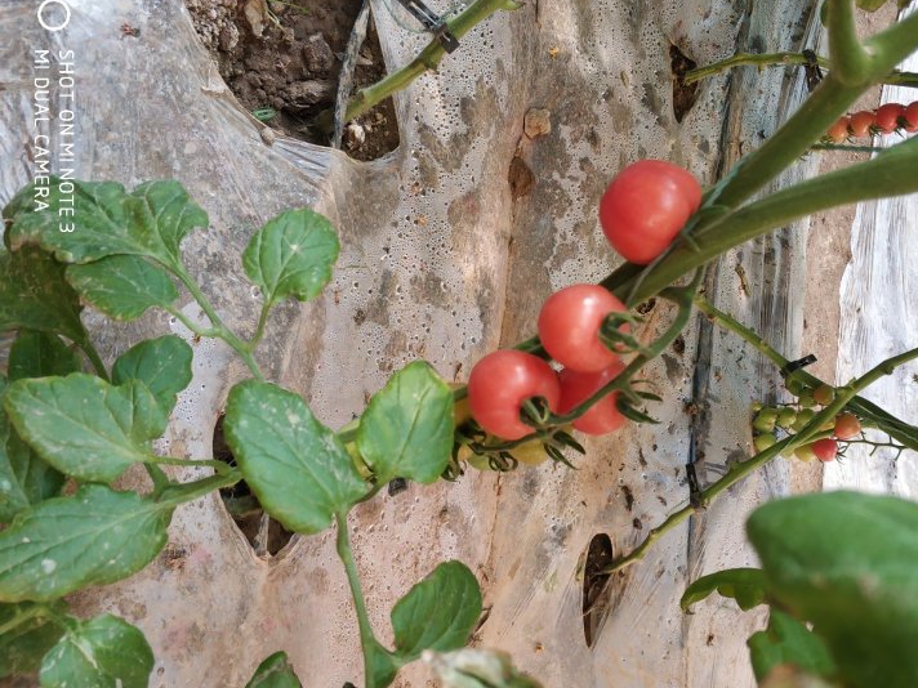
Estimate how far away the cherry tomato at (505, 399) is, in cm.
22.2
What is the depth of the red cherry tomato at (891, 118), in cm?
52.3
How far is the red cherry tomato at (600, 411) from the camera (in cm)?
23.0
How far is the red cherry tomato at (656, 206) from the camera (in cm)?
21.0
